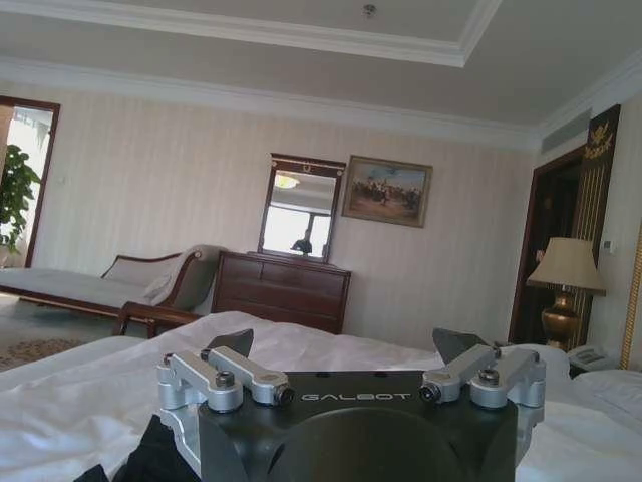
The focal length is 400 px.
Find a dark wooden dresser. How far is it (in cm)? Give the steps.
Position in the image: (275, 288)
Edge pixels: (217, 278), (345, 301)
Apparent size = √((345 - 217)² + (301 - 278)²) = 130 px
Physical size ≈ 108.6 cm
Distance = focal length × physical size / apparent size = 400 × 108.6 / 130 = 334.2 cm
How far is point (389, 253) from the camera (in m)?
3.66
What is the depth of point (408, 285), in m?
3.64
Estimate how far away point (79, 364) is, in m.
1.36
